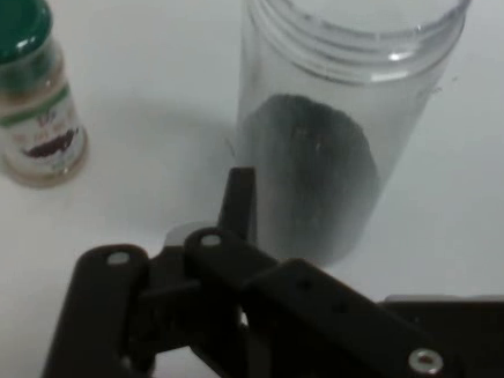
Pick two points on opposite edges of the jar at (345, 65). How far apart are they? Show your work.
Real span ≈ 5.9 cm
Opposite edges: (241, 46), (437, 83)
Apparent span = √((437 − 241)² + (83 − 46)²) = 199 px
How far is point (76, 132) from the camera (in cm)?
31.5
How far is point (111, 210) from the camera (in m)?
0.33
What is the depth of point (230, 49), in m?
0.38
